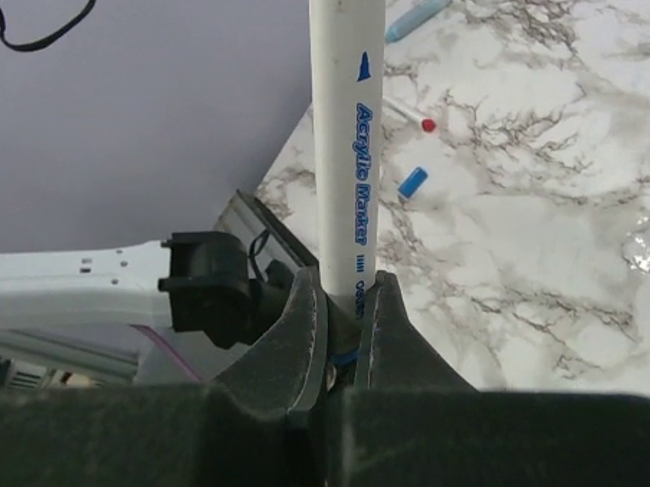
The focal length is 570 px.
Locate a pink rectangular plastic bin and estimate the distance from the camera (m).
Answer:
Not in view
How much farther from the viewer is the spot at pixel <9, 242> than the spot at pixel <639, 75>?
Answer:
Around 0.332 m
